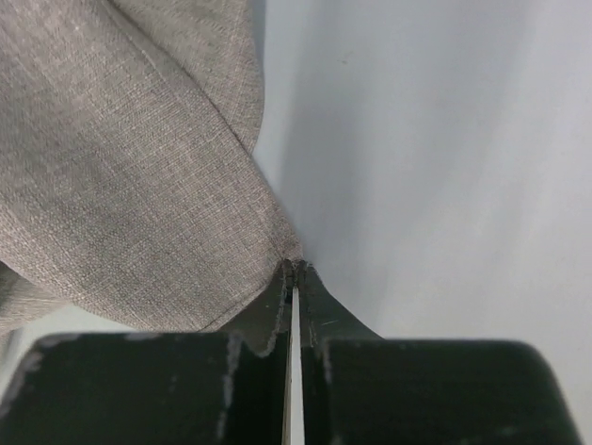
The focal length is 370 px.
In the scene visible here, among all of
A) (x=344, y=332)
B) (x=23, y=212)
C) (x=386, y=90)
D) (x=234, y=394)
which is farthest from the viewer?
(x=386, y=90)

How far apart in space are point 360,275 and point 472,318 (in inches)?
2.03

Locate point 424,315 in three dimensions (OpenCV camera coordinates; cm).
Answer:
(5.6, 4.0, 15.9)

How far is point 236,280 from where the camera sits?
0.472 feet

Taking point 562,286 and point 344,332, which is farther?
point 562,286

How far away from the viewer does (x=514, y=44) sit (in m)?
0.131

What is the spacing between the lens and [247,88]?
13.8 cm

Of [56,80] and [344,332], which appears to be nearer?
[344,332]

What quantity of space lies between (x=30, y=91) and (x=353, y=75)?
114 millimetres

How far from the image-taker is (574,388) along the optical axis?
158mm

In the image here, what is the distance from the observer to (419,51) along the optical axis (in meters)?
0.136

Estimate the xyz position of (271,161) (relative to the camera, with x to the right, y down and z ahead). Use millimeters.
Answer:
(-10, -26, 153)

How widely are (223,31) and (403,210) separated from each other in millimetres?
97

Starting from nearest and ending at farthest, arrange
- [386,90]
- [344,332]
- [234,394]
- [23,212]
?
[234,394] → [344,332] → [23,212] → [386,90]

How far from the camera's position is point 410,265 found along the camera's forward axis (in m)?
0.155

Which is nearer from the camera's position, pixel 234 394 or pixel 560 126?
pixel 234 394

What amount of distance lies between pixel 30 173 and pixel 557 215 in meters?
0.193

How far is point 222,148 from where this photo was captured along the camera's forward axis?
139 mm

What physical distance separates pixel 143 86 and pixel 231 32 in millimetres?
37

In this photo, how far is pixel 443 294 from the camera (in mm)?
156

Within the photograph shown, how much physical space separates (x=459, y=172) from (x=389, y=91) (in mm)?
42

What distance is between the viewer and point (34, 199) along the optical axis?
121mm

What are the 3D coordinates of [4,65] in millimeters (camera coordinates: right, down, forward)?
(-96, -52, 121)
